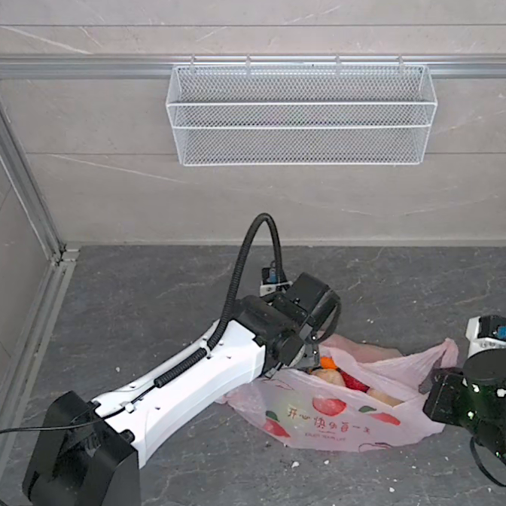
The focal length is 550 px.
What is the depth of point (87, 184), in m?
1.12
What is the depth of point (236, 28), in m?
0.90
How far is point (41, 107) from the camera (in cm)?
100.8
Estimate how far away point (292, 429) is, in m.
0.89
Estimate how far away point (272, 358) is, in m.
0.61
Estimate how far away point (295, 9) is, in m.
0.88
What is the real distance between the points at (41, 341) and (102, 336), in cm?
12.8
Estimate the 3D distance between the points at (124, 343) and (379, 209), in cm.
59.7
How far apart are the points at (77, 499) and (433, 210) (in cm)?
95.5
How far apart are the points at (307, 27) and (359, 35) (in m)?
0.09
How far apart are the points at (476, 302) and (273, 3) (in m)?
0.69
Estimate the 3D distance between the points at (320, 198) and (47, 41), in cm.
57.7
